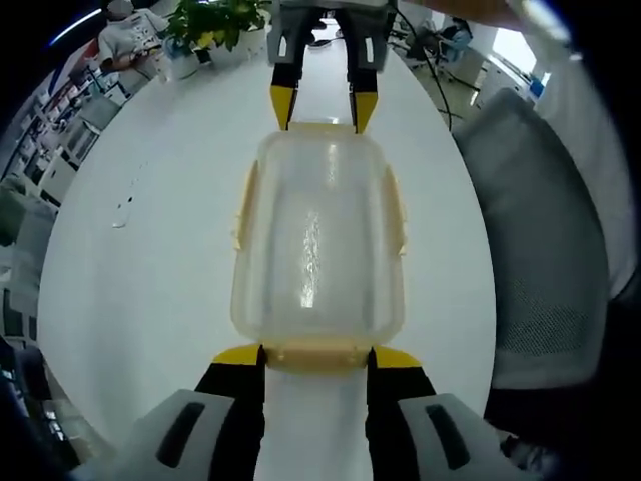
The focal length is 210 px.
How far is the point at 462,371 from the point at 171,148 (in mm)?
588

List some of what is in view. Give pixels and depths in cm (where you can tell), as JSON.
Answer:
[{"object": "grey chair", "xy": [547, 252]}, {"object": "clear plastic food container", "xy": [317, 246]}, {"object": "table", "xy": [150, 252], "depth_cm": 23.6}]

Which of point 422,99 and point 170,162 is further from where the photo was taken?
point 422,99

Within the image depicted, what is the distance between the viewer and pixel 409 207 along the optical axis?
249 mm

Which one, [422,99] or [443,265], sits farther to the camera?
[422,99]

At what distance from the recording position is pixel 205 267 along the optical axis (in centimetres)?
22.7

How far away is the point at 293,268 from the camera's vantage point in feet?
0.559

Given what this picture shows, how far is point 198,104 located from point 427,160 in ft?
1.688

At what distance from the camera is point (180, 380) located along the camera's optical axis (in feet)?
0.584

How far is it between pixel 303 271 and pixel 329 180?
87mm

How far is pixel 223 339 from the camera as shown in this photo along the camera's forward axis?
199mm

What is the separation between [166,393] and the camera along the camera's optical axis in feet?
0.555

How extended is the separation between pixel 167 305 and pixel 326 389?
0.211 meters

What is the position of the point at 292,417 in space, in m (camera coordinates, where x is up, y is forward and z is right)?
(-0.176, 0.168, -0.025)

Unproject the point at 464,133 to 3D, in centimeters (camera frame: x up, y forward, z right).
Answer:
(21.7, 28.6, 28.1)

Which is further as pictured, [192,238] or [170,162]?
[170,162]

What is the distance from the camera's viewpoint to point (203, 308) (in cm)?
21.0

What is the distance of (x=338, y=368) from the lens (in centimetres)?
10.8
